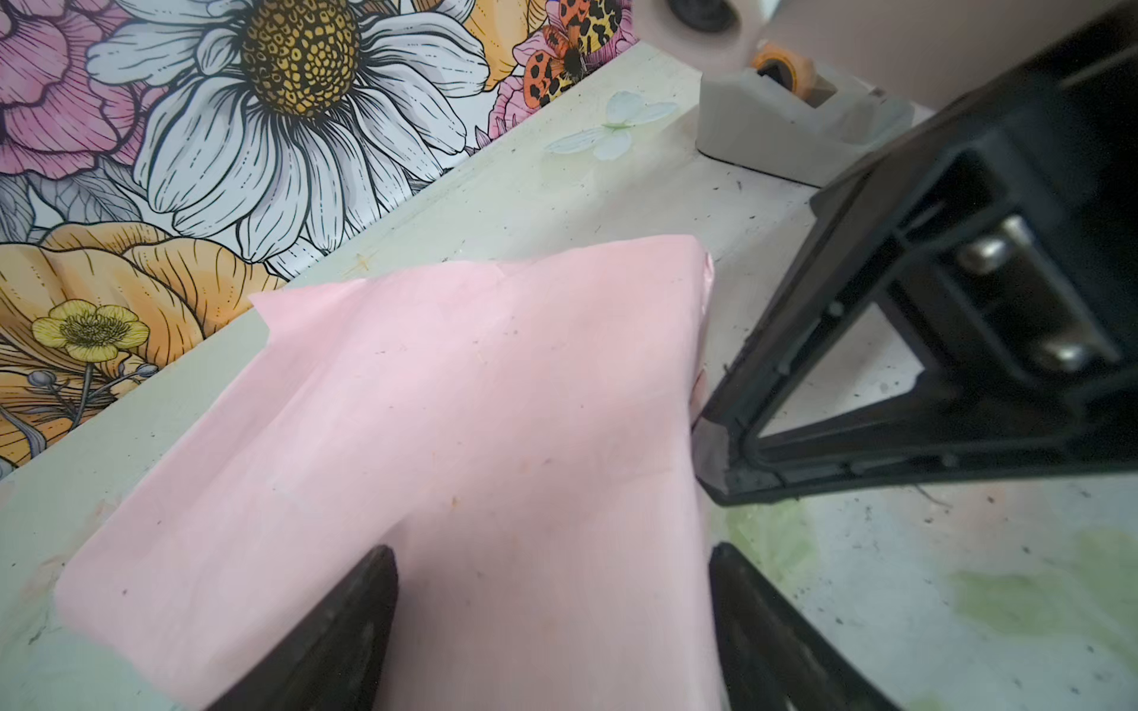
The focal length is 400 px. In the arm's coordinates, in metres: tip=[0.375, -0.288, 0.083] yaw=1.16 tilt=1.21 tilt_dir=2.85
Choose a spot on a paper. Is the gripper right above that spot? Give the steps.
Paper: at (493, 400)
Spot straight below the gripper: (551, 573)
Error right in the image ≈ -0.016 m
Error up in the image ≈ 0.043 m
Image right, in the arm's axes = (cos(yaw), sin(yaw)) = (cos(1.16), sin(1.16)) = (0.399, 0.917)
Image up, in the arm's axes = (-sin(yaw), cos(yaw)) = (-0.917, 0.399)
Move = error right * image right + error up * image up = -0.016 * (0.399, 0.917) + 0.043 * (-0.917, 0.399) = (-0.046, 0.002) m
Target = tip + move = (0.375, -0.288) + (-0.046, 0.002) = (0.329, -0.286) m
Length of the move = sqrt((-0.046)^2 + 0.002^2) = 0.046 m
Lined up (within 0.02 m)? 0.046 >= 0.02, so no
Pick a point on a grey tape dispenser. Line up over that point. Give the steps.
Grey tape dispenser: at (769, 130)
Spot straight below the gripper: (551, 573)
Error right in the image ≈ 0.128 m
Error up in the image ≈ 0.226 m
Image right, in the arm's axes = (cos(yaw), sin(yaw)) = (cos(1.16), sin(1.16)) = (0.399, 0.917)
Image up, in the arm's axes = (-sin(yaw), cos(yaw)) = (-0.917, 0.399)
Move = error right * image right + error up * image up = 0.128 * (0.399, 0.917) + 0.226 * (-0.917, 0.399) = (-0.156, 0.208) m
Target = tip + move = (0.375, -0.288) + (-0.156, 0.208) = (0.219, -0.080) m
Length of the move = sqrt((-0.156)^2 + 0.208^2) = 0.260 m
Lined up before the move (within 0.02 m)? 0.260 >= 0.02, so no
